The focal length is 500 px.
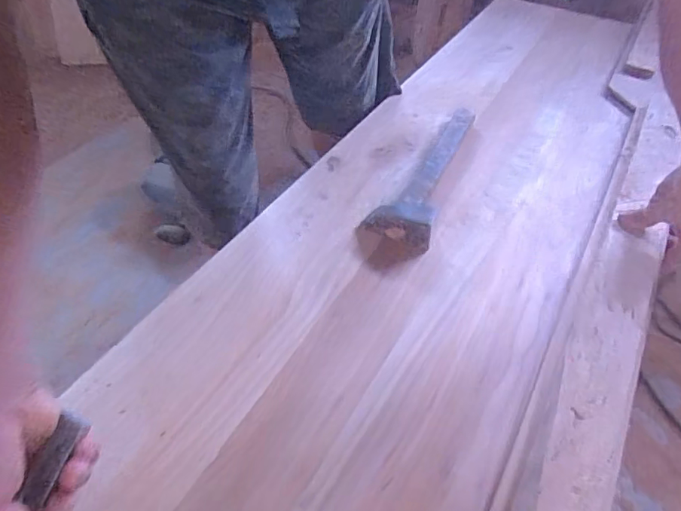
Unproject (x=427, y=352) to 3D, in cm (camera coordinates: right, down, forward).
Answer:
(9.0, 10.0, 51.3)

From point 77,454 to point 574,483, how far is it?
1.283ft

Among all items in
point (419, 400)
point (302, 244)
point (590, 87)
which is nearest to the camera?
point (419, 400)

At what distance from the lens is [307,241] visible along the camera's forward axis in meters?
0.615

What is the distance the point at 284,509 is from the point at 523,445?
21.2 cm

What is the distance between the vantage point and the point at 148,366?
49.6cm

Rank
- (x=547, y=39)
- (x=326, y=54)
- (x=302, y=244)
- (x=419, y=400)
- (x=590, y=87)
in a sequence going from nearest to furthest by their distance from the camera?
(x=419, y=400)
(x=302, y=244)
(x=326, y=54)
(x=590, y=87)
(x=547, y=39)

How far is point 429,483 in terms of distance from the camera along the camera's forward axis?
426mm

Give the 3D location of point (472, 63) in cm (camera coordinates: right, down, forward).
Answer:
(26.6, -38.5, 99.6)

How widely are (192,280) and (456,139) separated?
443 millimetres

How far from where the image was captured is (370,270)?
23.21 inches

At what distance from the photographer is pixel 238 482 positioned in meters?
0.418

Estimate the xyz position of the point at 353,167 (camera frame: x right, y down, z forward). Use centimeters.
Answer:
(1.9, -13.0, 73.3)

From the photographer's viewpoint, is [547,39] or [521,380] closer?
[521,380]

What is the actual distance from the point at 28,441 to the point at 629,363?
52.4cm

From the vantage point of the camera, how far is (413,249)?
62.0 cm

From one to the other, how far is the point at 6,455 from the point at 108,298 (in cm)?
90.5

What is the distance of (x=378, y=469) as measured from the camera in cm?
43.2

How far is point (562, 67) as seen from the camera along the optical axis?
3.242 feet

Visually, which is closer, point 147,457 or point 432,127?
point 147,457

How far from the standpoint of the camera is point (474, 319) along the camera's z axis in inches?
21.53

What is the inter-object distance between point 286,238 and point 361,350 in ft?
0.606

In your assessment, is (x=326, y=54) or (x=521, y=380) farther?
(x=326, y=54)
